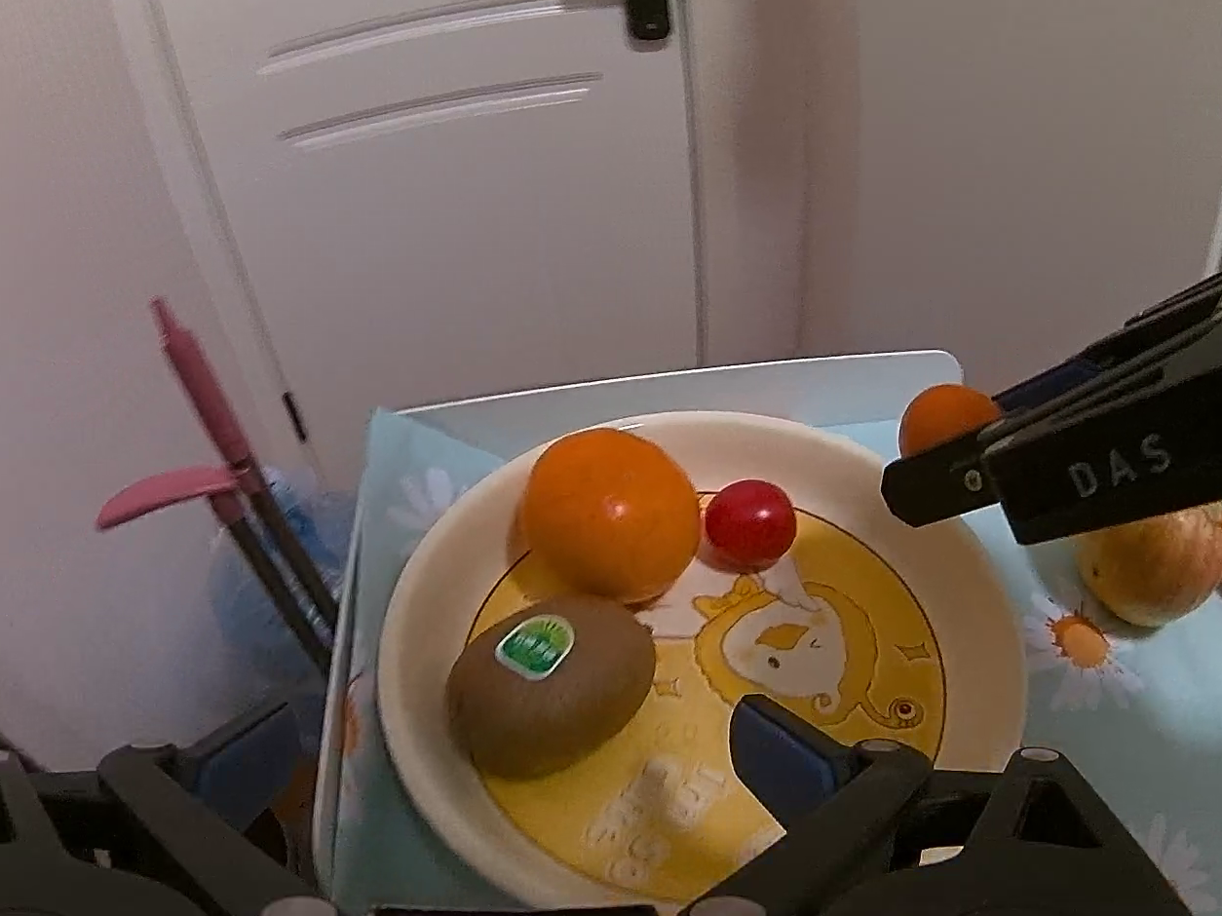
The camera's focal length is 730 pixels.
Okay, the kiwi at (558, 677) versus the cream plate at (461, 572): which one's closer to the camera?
kiwi
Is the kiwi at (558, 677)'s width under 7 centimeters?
Yes
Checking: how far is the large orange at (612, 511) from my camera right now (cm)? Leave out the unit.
22.5
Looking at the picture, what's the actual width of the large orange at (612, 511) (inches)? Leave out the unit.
2.4
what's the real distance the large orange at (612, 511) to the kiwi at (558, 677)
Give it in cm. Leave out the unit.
5.9
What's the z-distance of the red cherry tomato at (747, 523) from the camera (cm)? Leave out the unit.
24.2
